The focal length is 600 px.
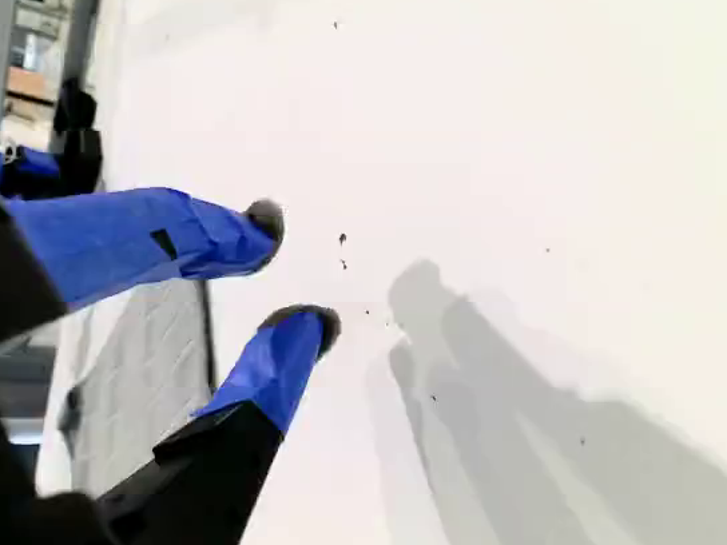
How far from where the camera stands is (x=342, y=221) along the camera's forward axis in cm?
18.1

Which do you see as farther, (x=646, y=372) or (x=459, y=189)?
(x=459, y=189)

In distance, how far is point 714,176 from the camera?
0.095 metres

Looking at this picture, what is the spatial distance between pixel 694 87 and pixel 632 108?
0.035 feet

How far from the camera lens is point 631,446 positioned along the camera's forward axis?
10.2 centimetres

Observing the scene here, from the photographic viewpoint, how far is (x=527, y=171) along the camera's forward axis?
0.409 ft

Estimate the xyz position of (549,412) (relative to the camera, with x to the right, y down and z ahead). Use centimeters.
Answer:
(3.5, 2.6, 11.5)

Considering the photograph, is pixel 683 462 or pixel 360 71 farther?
pixel 360 71

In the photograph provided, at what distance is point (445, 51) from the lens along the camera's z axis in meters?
0.149

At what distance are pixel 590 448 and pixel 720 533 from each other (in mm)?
23

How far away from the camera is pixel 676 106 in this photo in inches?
3.97

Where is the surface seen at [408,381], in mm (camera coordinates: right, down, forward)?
(11, 26, 148)

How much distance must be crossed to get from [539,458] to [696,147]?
62 mm

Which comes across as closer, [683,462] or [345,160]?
[683,462]

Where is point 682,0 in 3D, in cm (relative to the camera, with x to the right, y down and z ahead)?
(5.4, -4.6, 10.1)

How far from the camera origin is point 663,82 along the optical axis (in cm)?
10.3

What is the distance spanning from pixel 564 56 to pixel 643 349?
0.059 meters

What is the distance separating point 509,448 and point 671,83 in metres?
0.073

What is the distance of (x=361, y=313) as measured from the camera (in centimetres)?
16.7

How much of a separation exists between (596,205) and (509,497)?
0.059m

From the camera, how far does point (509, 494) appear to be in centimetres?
12.0
